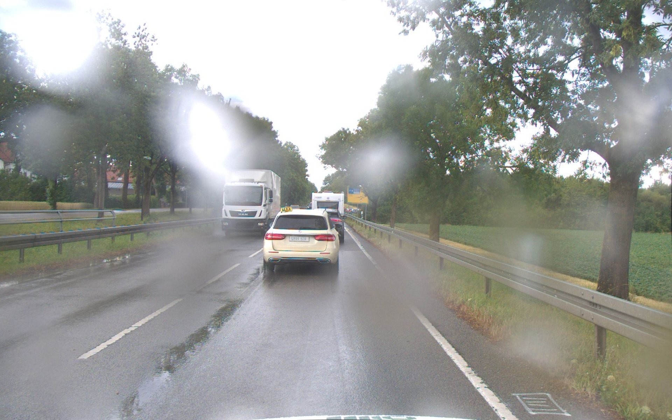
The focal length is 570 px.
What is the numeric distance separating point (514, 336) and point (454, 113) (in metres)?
22.6

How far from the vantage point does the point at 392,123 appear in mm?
27213

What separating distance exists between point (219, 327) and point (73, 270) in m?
9.20

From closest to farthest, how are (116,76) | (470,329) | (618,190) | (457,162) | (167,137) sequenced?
(470,329) < (618,190) < (457,162) < (116,76) < (167,137)

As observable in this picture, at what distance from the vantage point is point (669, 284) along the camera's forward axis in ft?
72.2

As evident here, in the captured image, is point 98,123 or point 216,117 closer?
point 98,123

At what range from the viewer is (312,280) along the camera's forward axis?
40.9ft

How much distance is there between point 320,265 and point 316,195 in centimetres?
2699

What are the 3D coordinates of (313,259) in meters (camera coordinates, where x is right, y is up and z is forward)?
(-0.64, -1.13, 12.80)

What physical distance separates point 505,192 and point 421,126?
894 cm

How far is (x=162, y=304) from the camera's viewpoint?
28.9ft

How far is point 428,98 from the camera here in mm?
27675

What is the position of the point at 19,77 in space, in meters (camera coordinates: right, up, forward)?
(-24.94, 9.49, 43.78)

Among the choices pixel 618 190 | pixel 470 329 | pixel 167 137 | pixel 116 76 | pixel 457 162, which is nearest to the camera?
pixel 470 329

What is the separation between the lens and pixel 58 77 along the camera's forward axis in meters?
36.0

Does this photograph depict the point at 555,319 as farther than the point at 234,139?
No

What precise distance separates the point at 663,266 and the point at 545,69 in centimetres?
2387

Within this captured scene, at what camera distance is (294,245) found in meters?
12.8

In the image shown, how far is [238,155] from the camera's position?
56962 millimetres

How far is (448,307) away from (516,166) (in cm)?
2047

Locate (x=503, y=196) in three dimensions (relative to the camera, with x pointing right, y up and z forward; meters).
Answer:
(9.62, 0.57, 33.62)

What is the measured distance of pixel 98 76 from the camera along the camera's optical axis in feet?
118

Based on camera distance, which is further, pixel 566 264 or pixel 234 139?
pixel 234 139
